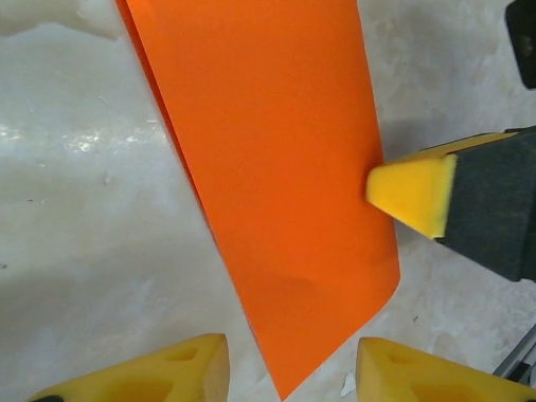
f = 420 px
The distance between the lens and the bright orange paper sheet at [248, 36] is 14.6 cm.
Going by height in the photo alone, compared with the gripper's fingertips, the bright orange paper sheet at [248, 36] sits higher.
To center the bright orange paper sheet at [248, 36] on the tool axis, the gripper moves 1.6 cm left and 6.1 cm up.
